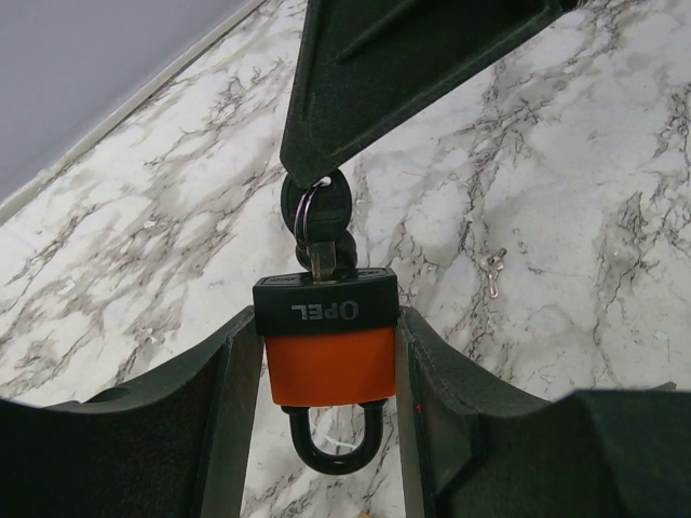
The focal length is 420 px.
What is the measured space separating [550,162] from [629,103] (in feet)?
0.34

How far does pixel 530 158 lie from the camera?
0.36 m

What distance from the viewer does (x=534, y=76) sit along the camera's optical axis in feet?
1.34

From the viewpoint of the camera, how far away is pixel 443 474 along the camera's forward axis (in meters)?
0.07

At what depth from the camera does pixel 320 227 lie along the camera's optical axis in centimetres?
13.9

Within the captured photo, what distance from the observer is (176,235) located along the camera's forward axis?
1.223 feet

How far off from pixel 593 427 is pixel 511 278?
0.938ft

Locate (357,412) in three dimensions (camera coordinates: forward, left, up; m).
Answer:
(0.271, -0.005, -0.095)

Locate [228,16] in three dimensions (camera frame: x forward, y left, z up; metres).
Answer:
(0.562, 0.162, 0.332)

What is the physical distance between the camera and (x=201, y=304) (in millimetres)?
331

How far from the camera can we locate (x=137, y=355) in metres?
0.32

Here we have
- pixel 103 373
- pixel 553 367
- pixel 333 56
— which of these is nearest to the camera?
pixel 333 56

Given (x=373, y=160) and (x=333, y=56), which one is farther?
(x=373, y=160)

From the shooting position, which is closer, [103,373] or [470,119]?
[103,373]

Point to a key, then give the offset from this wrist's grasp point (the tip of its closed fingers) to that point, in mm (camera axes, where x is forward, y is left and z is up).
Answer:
(321, 256), offset (-8, 2, 21)

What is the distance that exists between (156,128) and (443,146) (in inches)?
12.15

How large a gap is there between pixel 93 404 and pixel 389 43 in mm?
107

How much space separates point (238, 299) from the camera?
1.078 ft
